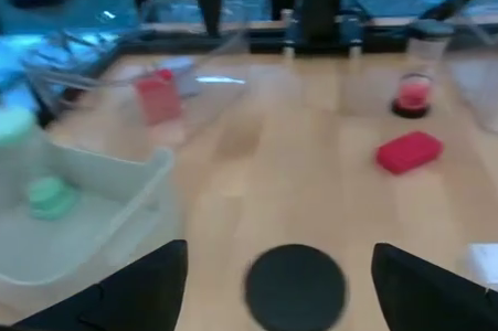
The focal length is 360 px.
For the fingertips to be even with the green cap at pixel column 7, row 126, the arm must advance 7.3 inches.
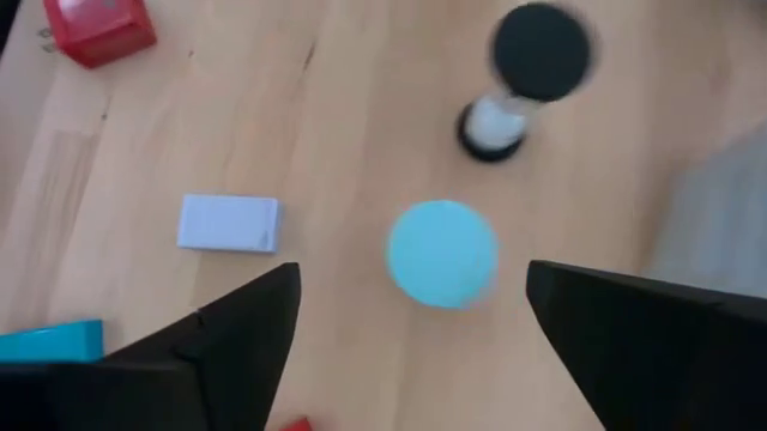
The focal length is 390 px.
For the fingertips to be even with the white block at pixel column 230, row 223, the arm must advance 5.2 inches.
